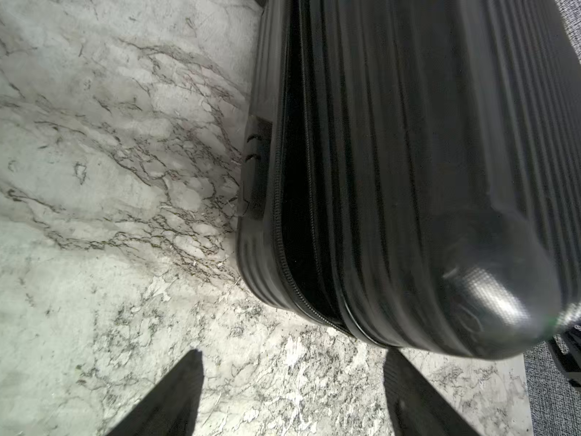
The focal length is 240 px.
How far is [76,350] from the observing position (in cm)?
17.5

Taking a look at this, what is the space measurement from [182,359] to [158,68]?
0.860ft

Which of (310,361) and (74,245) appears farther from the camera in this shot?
(310,361)

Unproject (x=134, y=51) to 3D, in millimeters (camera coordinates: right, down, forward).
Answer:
(-150, -149, 234)

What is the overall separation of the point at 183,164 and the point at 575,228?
0.925ft

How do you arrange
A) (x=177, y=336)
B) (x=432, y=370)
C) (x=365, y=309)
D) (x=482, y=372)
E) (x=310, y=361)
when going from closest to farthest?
(x=365, y=309), (x=177, y=336), (x=310, y=361), (x=432, y=370), (x=482, y=372)

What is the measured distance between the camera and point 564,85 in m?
0.17

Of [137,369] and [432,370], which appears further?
[432,370]

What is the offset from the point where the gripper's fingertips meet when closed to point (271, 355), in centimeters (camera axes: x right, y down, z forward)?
(-1.8, 8.3, 15.9)

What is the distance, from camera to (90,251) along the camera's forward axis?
19.0 centimetres

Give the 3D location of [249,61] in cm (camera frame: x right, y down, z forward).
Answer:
(-5.0, -18.1, 30.3)

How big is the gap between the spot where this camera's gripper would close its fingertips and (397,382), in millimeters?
40

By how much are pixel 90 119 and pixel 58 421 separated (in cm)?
21.4

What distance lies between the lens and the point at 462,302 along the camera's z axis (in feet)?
0.34

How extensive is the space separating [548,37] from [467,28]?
0.12 metres

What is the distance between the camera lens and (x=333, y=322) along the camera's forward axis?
0.16 meters

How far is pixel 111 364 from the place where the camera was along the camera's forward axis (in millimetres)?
184

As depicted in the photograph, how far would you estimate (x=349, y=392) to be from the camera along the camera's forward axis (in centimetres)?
29.8

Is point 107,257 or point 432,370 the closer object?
point 107,257

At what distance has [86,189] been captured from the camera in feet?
0.64

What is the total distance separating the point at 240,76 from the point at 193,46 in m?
0.06

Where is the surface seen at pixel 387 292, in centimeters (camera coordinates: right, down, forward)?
(4.9, 3.6, 12.5)

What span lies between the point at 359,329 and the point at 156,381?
171 millimetres

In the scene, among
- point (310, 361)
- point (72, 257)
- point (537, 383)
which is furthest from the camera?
point (537, 383)

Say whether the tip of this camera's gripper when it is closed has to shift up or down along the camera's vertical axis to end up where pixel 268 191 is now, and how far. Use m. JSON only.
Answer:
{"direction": "up", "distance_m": 0.068}

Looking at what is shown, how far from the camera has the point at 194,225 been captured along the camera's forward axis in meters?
0.23

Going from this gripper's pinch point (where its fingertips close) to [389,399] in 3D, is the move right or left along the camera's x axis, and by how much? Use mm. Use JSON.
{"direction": "right", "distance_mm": 29}
